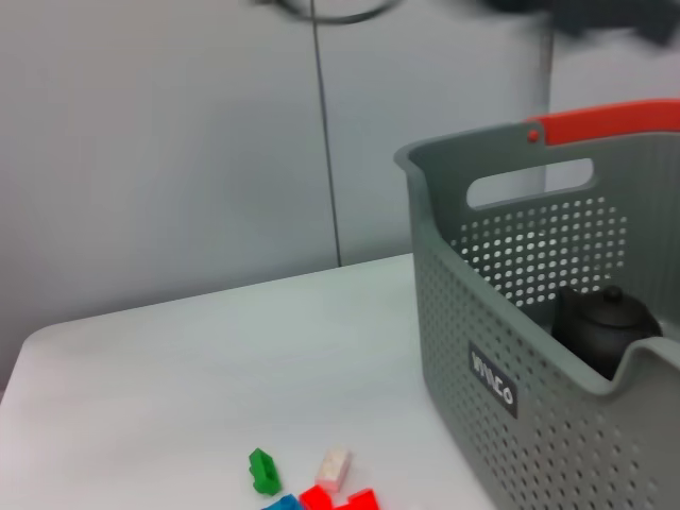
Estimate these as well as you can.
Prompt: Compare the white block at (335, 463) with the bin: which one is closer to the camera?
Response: bin

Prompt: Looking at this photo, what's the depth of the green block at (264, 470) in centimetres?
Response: 44.2

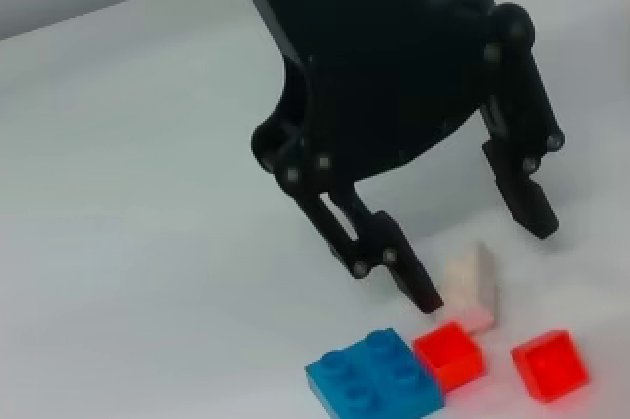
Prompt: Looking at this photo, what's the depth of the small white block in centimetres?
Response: 38.7

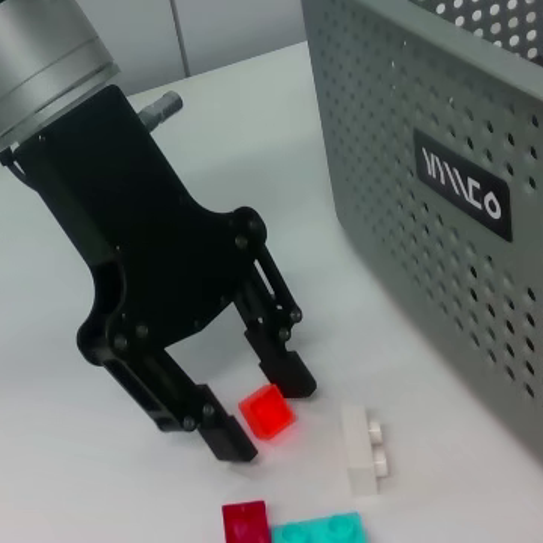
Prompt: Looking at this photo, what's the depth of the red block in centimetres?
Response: 36.8

